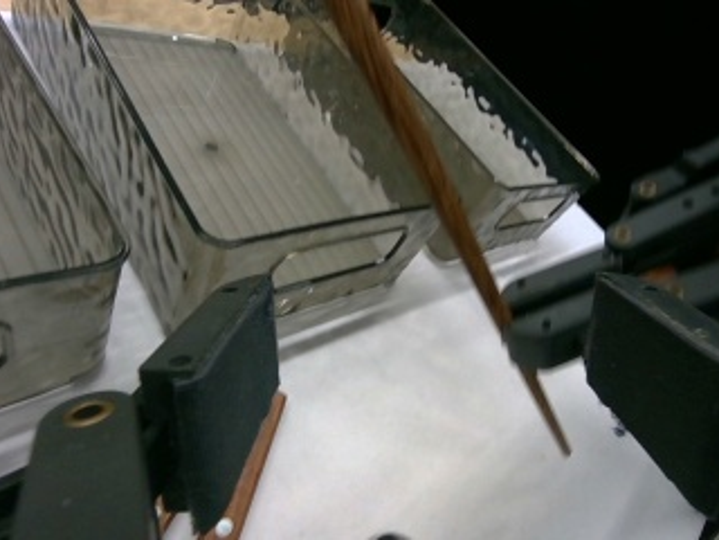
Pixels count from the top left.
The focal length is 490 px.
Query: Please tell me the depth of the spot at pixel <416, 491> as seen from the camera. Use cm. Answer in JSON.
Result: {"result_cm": 23.4}
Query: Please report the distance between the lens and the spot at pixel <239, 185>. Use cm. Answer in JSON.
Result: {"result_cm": 31.1}
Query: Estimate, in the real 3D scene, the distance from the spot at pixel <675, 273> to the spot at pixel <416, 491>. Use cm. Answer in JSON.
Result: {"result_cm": 15.2}
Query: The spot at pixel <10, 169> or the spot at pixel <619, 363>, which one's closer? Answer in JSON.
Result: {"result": "spot at pixel <619, 363>"}
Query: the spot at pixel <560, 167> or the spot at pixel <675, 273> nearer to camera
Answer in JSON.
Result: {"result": "spot at pixel <675, 273>"}
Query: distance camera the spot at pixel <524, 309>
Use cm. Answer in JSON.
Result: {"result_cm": 14.7}
